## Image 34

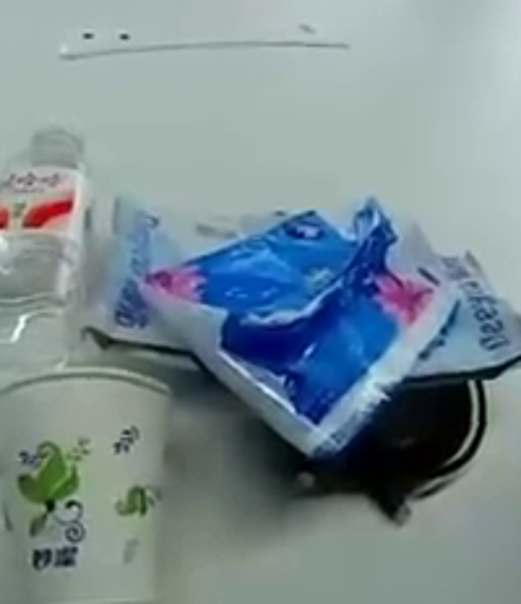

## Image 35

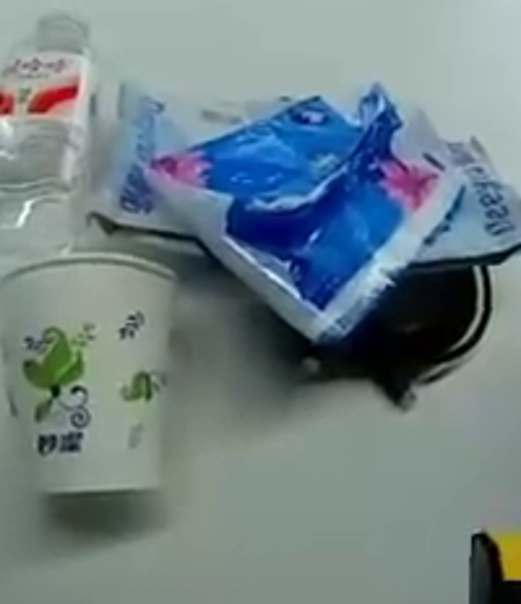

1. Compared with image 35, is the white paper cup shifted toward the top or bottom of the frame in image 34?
bottom
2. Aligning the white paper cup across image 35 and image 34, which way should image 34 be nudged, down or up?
up
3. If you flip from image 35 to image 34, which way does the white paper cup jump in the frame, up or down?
down
